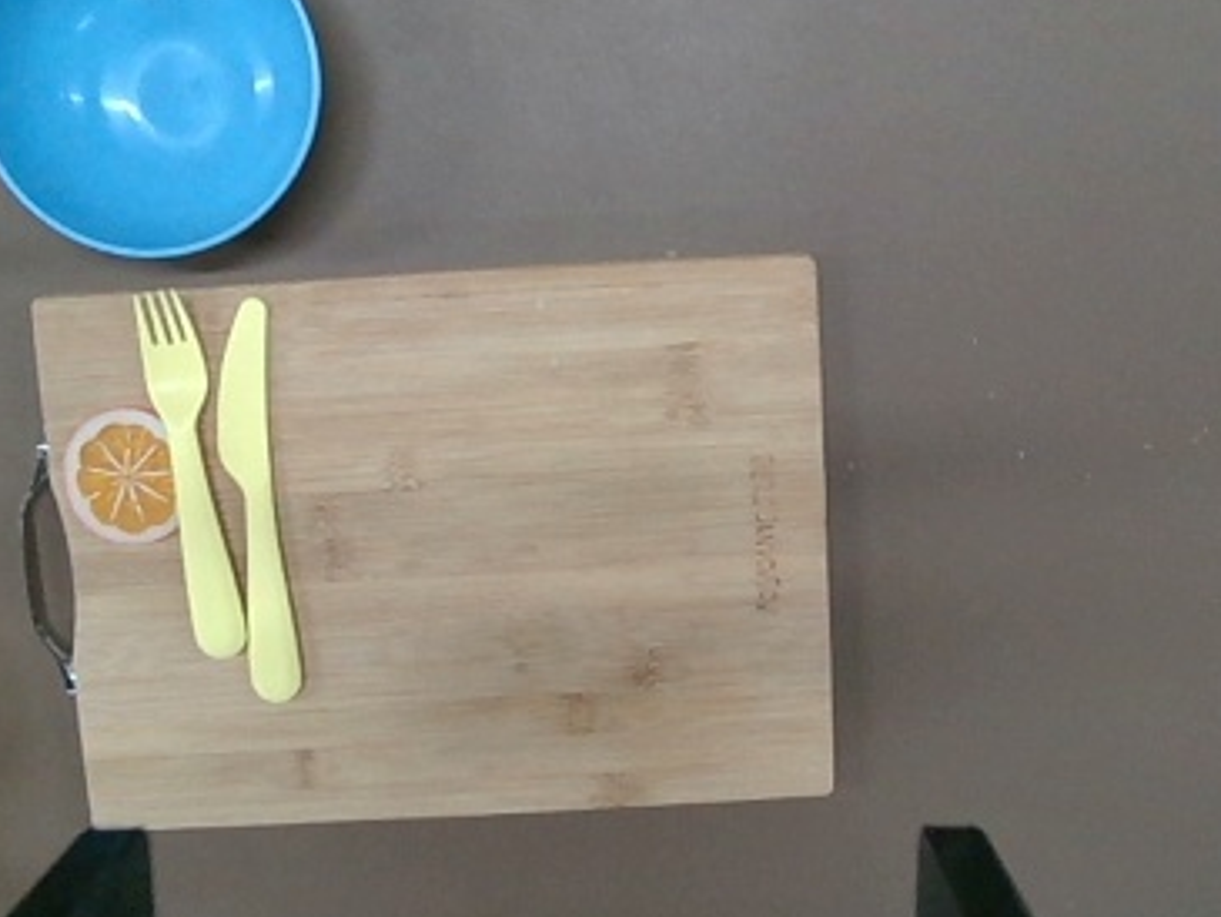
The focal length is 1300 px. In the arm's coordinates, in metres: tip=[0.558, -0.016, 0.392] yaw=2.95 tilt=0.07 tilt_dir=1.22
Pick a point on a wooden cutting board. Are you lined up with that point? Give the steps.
Wooden cutting board: at (553, 470)
Going straight down, the gripper lands at: (605, 371)
Offset right in the image ≈ -0.024 m
Offset up in the image ≈ -0.041 m
Image right, in the arm's axes = (cos(yaw), sin(yaw)) = (cos(2.95), sin(2.95)) = (-0.982, 0.190)
Image up, in the arm's axes = (-sin(yaw), cos(yaw)) = (-0.190, -0.982)
Move = offset right · image right + offset up · image up = -0.024 · (-0.982, 0.190) + (-0.041) · (-0.190, -0.982) = (0.031, 0.036) m
Goal = tip + move = (0.558, -0.016) + (0.031, 0.036) = (0.589, 0.020) m
Length of the move = √(0.031² + 0.036²) = 0.048 m
Lined up (within 0.02 m)? 0.048 ≥ 0.02, so no
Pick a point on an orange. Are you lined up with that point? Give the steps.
Orange: at (122, 493)
Going straight down, the gripper lands at: (605, 371)
Offset right in the image ≈ -0.206 m
Offset up in the image ≈ -0.047 m
Image right, in the arm's axes = (cos(yaw), sin(yaw)) = (cos(2.95), sin(2.95)) = (-0.982, 0.190)
Image up, in the arm's axes = (-sin(yaw), cos(yaw)) = (-0.190, -0.982)
Move = offset right · image right + offset up · image up = -0.206 · (-0.982, 0.190) + (-0.047) · (-0.190, -0.982) = (0.211, 0.007) m
Goal = tip + move = (0.558, -0.016) + (0.211, 0.007) = (0.769, -0.009) m
Length of the move = √(0.211² + 0.007²) = 0.211 m
Lined up (within 0.02 m)? 0.211 ≥ 0.02, so no
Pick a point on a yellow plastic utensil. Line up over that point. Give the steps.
Yellow plastic utensil: at (175, 359)
Going straight down, the gripper lands at: (605, 371)
Offset right in the image ≈ -0.179 m
Offset up in the image ≈ 0.010 m
Image right, in the arm's axes = (cos(yaw), sin(yaw)) = (cos(2.95), sin(2.95)) = (-0.982, 0.190)
Image up, in the arm's axes = (-sin(yaw), cos(yaw)) = (-0.190, -0.982)
Move = offset right · image right + offset up · image up = -0.179 · (-0.982, 0.190) + 0.010 · (-0.190, -0.982) = (0.174, -0.044) m
Goal = tip + move = (0.558, -0.016) + (0.174, -0.044) = (0.732, -0.060) m
Length of the move = √(0.174² + (-0.044)²) = 0.179 m
Lined up already (within 0.02 m)? 0.179 ≥ 0.02, so no
